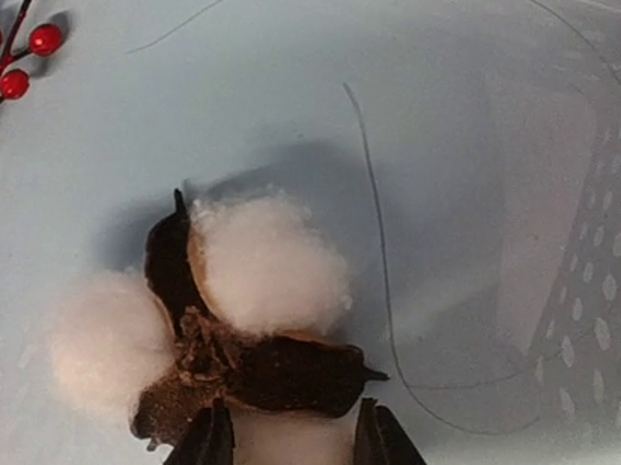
> Find the left/right offset of the red berry sprig near 6,62 relative to the tips of the gripper. Answer "not visible" if you can't see it.
7.4 cm to the left.
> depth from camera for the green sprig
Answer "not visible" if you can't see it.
not visible
> Quick one: fingertip distance to the cotton boll ornament near 254,303? Answer "not visible" if you can't see it.
2.7 cm.
